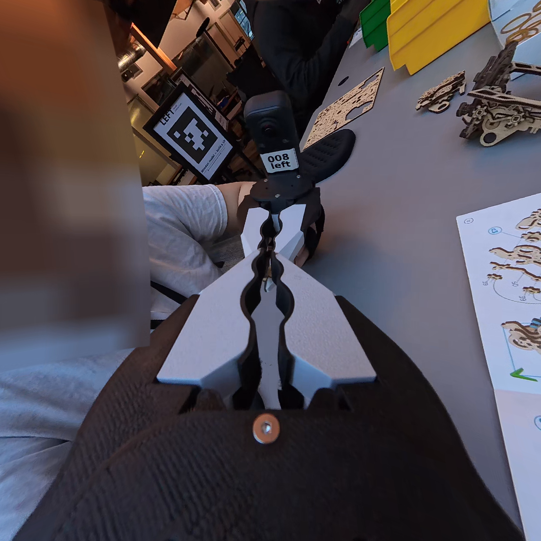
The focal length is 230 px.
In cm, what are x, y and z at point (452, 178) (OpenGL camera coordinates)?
(19.7, 9.9, -24.5)

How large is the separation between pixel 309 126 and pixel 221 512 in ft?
2.54

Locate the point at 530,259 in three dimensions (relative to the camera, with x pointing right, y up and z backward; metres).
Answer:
(0.187, 0.008, -0.163)

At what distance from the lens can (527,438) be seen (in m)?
0.12

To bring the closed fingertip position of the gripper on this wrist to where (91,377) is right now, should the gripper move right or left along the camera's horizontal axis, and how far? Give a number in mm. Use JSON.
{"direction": "left", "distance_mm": 224}

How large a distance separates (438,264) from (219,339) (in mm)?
217

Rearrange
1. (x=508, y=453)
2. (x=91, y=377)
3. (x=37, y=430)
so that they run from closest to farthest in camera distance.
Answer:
(x=508, y=453) → (x=37, y=430) → (x=91, y=377)

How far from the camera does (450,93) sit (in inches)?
12.12

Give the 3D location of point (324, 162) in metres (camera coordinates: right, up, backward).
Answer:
(0.102, 0.204, -0.429)

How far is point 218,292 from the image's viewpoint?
3.83 inches

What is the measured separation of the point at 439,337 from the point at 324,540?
0.19 meters

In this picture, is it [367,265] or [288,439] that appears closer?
[288,439]

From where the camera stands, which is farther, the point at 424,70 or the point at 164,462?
the point at 424,70

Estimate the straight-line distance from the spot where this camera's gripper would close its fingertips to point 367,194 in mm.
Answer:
243

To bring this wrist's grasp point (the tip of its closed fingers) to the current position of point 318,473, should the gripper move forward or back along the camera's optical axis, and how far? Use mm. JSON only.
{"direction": "back", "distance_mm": 110}

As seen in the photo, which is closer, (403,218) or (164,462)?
(164,462)

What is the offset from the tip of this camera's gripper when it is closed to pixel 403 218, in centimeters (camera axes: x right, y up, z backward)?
(15.4, 4.6, -10.7)

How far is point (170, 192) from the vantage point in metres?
0.43

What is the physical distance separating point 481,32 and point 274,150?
0.40m

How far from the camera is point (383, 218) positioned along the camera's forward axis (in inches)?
11.12

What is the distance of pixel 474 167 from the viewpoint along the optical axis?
0.23 m

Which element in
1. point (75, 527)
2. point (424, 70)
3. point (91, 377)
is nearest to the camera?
point (75, 527)

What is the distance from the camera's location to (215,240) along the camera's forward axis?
0.55 metres

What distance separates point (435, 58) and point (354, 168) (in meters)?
0.23

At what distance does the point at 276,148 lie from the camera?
24.4 centimetres

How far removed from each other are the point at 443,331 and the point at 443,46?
0.48 m

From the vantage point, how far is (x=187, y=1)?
470.8 centimetres
